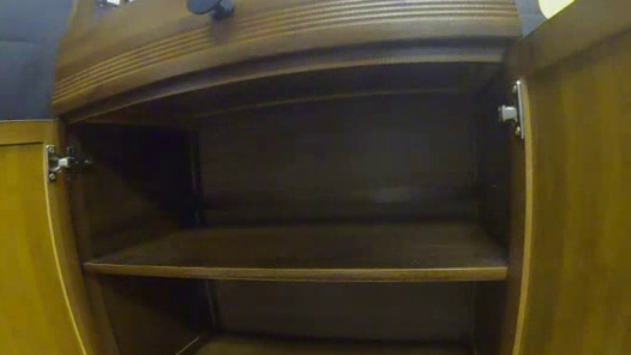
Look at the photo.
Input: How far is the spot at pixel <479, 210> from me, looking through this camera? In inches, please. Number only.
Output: 21.4
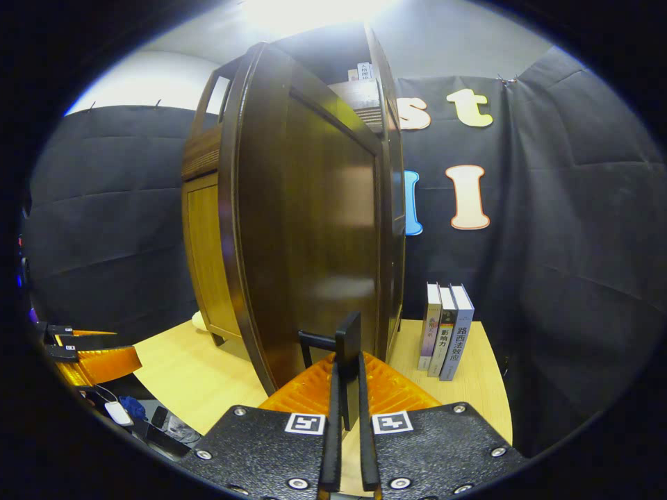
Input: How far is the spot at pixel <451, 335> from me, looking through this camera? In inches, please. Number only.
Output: 15.9
